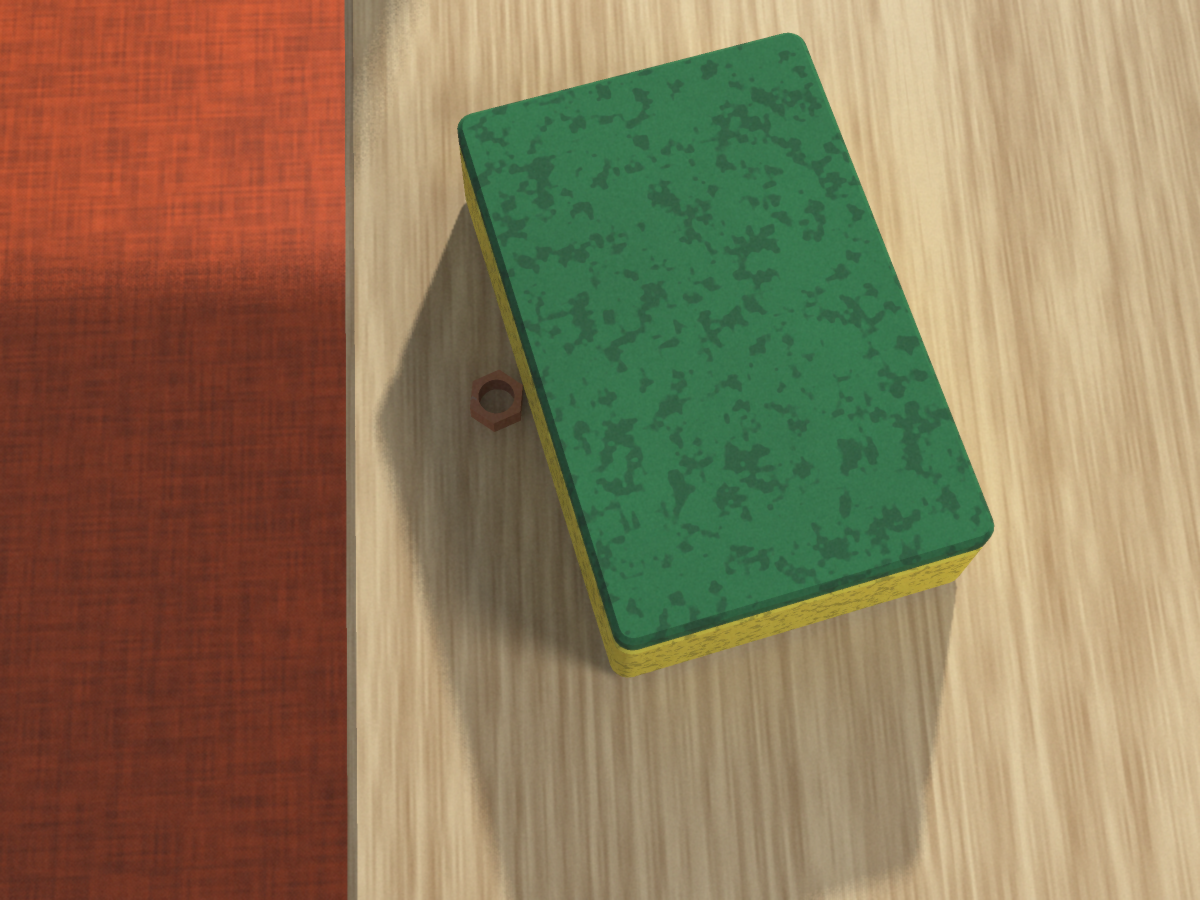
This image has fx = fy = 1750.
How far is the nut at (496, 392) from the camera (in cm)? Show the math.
True size ≈ 1.2 cm
Edges: (493, 430), (499, 370)
Size in pixels = √((499 − 493)² + (430 − 370)²) = 60 px
Distance from the camera = focal length × true size ÷ size in pixels = 1750 × 1.2 ÷ 60 = 35.0 cm
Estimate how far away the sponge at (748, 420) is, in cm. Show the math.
True size ≈ 10.8 cm
Edges: (639, 70), (811, 623)
Size in pixels = √((811 − 639)² + (623 − 70)²) = 579 px
Distance from the camera = focal length × true size ÷ size in pixels = 1750 × 10.8 ÷ 579 = 32.6 cm
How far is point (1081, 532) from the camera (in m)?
0.332
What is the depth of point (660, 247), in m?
0.318
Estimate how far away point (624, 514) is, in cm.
30.1
